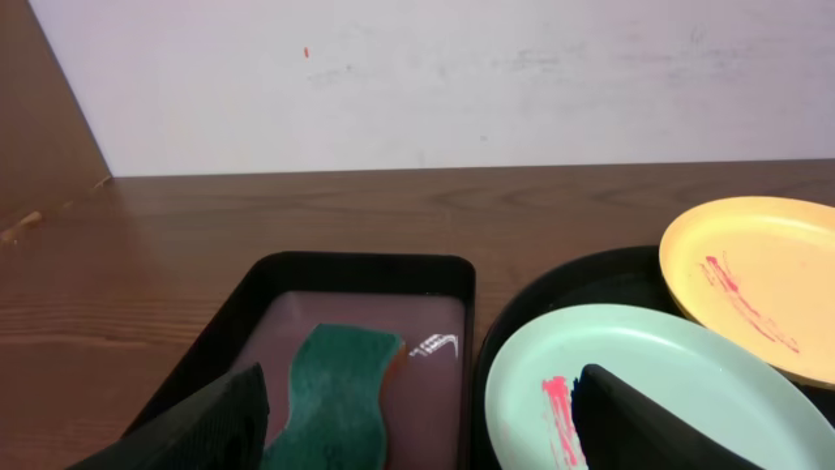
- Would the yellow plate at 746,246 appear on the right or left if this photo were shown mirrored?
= left
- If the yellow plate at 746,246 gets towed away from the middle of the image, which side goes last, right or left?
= left
